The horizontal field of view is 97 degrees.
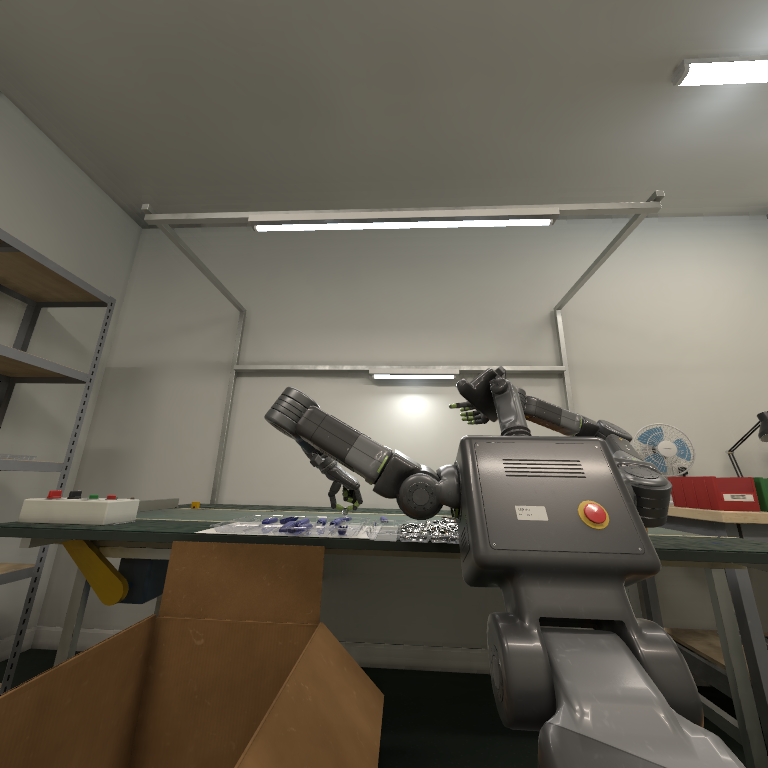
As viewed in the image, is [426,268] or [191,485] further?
[426,268]

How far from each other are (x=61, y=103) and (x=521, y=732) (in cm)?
350.8

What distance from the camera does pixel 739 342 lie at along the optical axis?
6.760 feet

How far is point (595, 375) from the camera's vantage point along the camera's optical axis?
2052 millimetres

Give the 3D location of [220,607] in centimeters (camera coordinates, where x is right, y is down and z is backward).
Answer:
(-40.7, 55.7, -83.9)

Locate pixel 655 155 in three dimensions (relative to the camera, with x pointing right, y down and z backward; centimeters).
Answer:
(153.4, -129.1, -190.2)

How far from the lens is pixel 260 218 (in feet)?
4.52

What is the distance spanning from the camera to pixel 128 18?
138.3 centimetres

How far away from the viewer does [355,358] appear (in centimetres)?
216.9

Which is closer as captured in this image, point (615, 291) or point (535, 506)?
point (535, 506)

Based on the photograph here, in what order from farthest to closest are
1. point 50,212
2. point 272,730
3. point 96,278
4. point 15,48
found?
1. point 96,278
2. point 50,212
3. point 15,48
4. point 272,730

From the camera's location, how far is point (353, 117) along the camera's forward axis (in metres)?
1.74

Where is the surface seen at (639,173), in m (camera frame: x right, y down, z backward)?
(1.528, -1.259, -2.013)

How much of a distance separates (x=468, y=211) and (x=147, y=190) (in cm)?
216.8

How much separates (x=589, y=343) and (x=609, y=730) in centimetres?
211.9

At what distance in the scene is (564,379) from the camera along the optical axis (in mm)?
2025

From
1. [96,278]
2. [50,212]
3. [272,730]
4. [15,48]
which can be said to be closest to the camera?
[272,730]

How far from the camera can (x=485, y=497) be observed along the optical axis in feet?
1.93

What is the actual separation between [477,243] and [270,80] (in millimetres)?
1487

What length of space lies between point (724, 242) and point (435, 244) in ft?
6.31

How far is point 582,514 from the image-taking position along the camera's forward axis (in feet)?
1.84

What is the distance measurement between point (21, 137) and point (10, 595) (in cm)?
235.7
